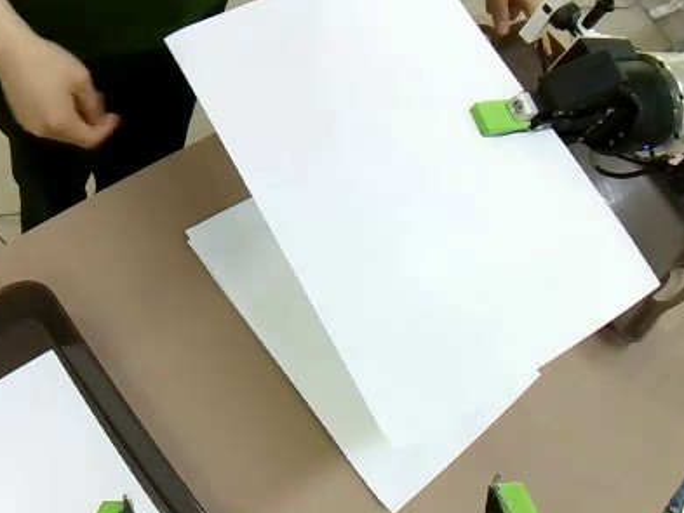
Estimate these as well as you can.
Of the point at (207, 303) and the point at (655, 360), the one farther from the camera is the point at (655, 360).
The z-distance from the camera to the point at (35, 275) is 48.7 centimeters.
Between the point at (592, 82) and the point at (207, 303), the distance is 35.0 centimeters.
